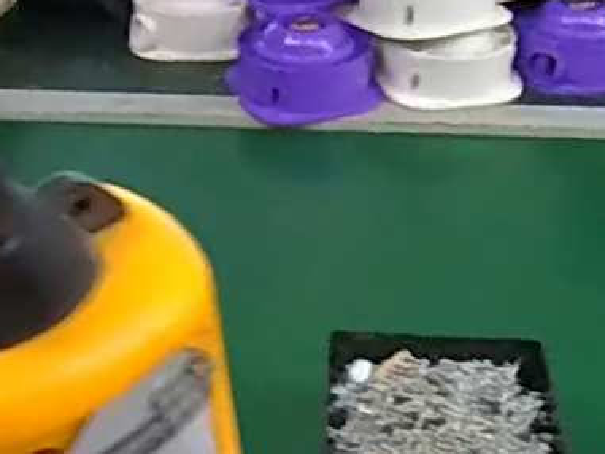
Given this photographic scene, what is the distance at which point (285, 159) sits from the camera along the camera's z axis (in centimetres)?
100.6

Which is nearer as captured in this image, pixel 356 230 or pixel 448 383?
pixel 448 383

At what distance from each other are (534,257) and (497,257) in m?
0.042

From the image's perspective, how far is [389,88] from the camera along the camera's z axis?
893 millimetres

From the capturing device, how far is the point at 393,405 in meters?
0.481

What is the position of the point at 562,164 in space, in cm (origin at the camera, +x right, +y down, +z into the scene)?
(29.6, -7.3, 107.1)

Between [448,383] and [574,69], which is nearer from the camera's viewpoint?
[448,383]

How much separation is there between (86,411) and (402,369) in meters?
0.432

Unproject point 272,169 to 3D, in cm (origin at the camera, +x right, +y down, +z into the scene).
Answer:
(-3.3, -6.4, 100.8)

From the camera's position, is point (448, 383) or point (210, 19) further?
point (210, 19)

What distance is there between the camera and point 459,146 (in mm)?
1067

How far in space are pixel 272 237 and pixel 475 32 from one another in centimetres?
31.8

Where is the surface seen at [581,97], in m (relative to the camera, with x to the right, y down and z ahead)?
(0.275, -0.129, 0.923)

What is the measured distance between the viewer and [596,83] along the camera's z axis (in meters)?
0.921

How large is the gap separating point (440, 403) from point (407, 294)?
25.03 inches

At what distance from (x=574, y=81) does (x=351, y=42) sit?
22.5cm

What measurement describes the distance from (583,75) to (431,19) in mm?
173

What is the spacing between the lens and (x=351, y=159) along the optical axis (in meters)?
1.037

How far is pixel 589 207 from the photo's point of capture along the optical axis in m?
1.089

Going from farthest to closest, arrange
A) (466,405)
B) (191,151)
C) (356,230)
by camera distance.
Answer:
1. (356,230)
2. (191,151)
3. (466,405)

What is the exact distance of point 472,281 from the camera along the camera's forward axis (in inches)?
43.95

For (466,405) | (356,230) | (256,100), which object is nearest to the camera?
(466,405)

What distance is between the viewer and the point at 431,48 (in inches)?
34.60
